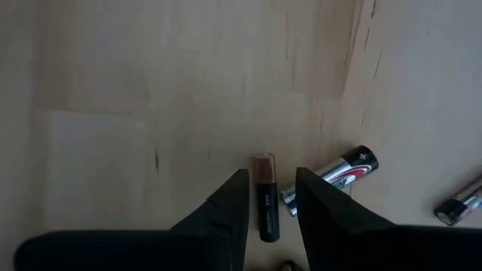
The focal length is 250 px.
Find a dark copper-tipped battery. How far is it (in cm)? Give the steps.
Position in the image: (265, 197)
Edge pixels: (262, 154), (270, 241)
Span in the image = √((270 - 262)² + (241 - 154)²) = 87 px
Actual span ≈ 4.5 cm
Distance from the camera = focal length × actual span / span in the image = 250 × 4.5 / 87 = 12.9 cm
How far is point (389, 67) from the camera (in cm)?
12.5
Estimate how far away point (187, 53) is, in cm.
11.0
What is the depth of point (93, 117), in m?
0.108
